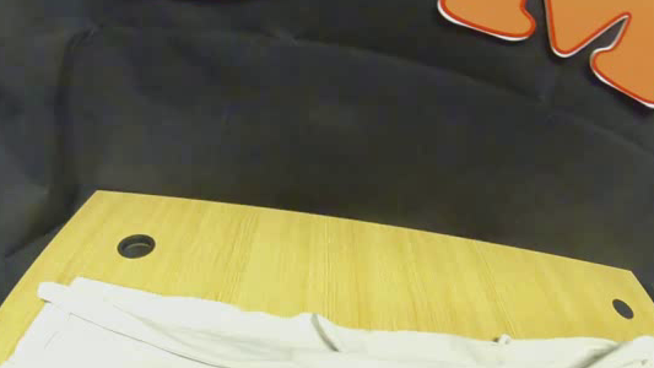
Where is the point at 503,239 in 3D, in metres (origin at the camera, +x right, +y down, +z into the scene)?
(0.316, 0.099, 0.646)

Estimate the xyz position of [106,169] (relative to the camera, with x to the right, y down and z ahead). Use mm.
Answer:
(-366, -47, 589)

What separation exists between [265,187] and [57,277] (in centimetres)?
34.7

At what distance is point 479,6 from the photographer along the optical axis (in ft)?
1.321

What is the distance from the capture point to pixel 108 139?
55.3 cm

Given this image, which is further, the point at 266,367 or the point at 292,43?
the point at 292,43

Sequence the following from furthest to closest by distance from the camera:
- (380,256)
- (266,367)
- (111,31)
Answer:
(380,256), (111,31), (266,367)

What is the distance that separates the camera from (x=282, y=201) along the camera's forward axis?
62.6 cm

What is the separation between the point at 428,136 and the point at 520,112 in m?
0.137

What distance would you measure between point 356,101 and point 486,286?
0.361 meters

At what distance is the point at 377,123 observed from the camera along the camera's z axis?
525 mm

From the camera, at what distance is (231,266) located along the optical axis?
1.657ft

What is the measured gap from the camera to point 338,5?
42.8cm

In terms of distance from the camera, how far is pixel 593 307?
536 mm

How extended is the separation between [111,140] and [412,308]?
1.754ft

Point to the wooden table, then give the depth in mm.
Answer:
(319, 260), 545 mm

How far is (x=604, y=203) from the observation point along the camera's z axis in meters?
0.556

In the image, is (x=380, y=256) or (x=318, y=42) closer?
(x=318, y=42)
